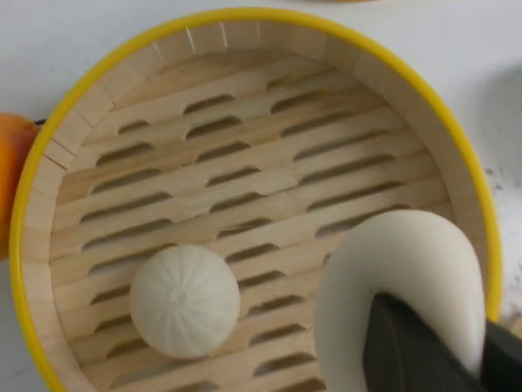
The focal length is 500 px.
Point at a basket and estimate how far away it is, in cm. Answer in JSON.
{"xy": [252, 131], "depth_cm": 26.8}
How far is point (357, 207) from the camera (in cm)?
25.2
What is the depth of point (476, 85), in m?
0.29
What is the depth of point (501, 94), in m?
0.29
